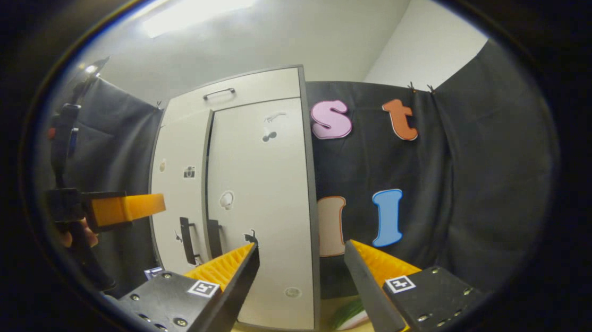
The surface at x=330, y=184 appears at a camera distance of 0.705 meters.
The surface at x=189, y=99 appears at a camera distance of 0.429 meters.
The surface at x=222, y=131 appears at a camera distance of 0.416 meters.
The surface at x=236, y=143 appears at a camera distance of 0.410 meters.
The surface at x=249, y=151 appears at a camera distance of 0.407 meters.
The surface at x=256, y=150 appears at a camera distance of 0.409 meters.
Looking through the camera, the surface at x=327, y=189 is about 0.697 meters away.
Straight-line distance, the surface at x=327, y=189 to the surface at x=330, y=184: 0.027 meters.
